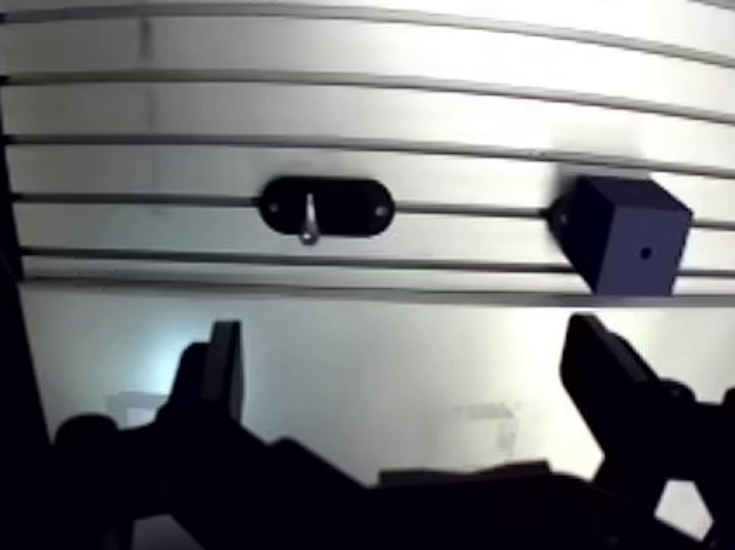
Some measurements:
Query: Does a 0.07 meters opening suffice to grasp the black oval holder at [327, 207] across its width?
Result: yep
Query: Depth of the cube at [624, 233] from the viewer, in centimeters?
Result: 45.3 centimeters
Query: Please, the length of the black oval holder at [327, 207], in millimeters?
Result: 106 millimeters
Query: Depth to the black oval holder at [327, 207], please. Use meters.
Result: 0.508 meters
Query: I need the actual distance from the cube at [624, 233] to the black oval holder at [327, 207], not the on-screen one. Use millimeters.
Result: 229 millimeters
